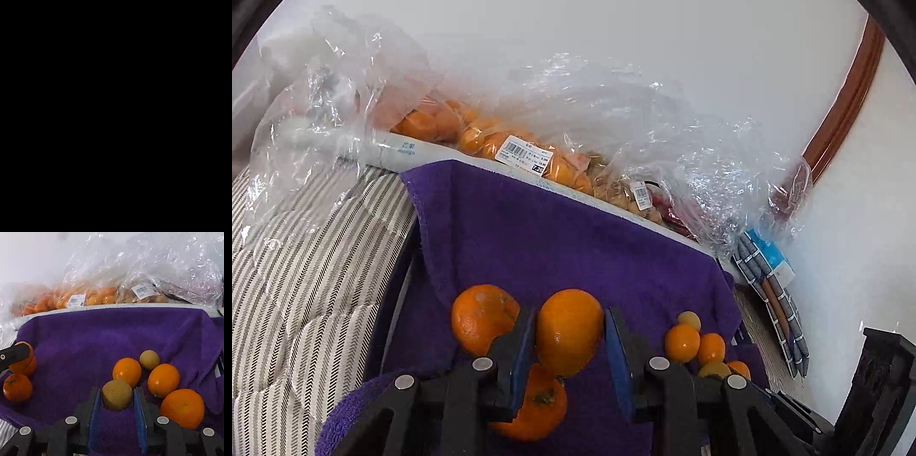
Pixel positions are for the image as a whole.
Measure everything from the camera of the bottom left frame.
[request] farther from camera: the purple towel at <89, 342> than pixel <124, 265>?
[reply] No.
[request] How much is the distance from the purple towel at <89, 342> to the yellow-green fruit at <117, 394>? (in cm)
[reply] Approximately 14.7cm.
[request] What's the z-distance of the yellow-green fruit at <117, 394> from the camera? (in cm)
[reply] Approximately 10.8cm.
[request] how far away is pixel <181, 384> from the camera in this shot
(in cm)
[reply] Approximately 14.9cm.
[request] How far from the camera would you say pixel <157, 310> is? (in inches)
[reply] Approximately 9.1in.
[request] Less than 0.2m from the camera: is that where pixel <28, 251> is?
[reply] No.
